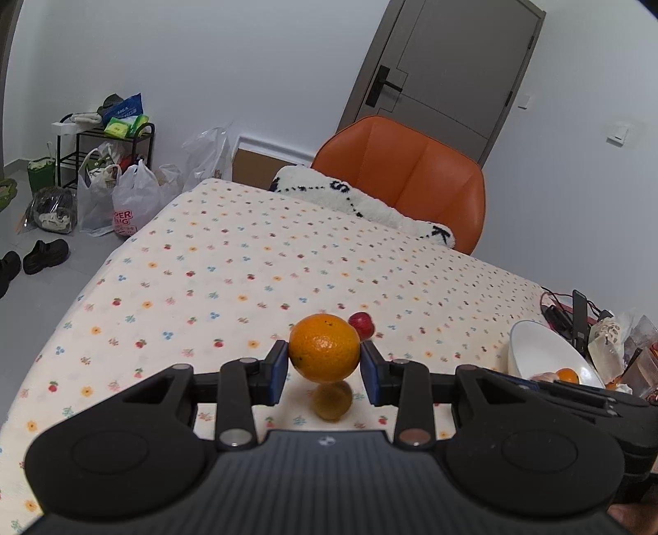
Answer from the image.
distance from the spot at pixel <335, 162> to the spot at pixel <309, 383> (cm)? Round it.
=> ~67 cm
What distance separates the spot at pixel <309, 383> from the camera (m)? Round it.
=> ~0.21 m
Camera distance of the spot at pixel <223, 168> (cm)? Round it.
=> ~140 cm
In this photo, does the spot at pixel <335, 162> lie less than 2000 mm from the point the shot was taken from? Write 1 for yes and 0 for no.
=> 1
